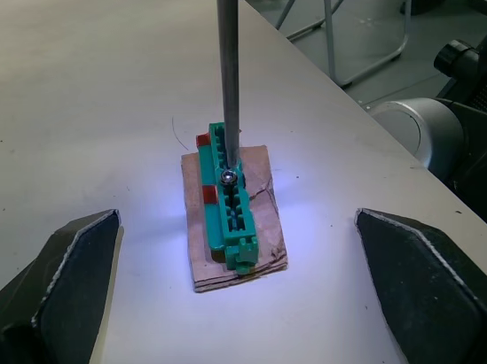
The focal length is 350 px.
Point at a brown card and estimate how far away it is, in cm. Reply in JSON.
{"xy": [212, 274], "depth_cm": 9.6}
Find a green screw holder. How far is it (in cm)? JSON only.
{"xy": [230, 222], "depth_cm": 9.4}
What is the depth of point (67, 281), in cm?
7.1
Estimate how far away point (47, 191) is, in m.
0.12
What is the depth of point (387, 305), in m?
0.09
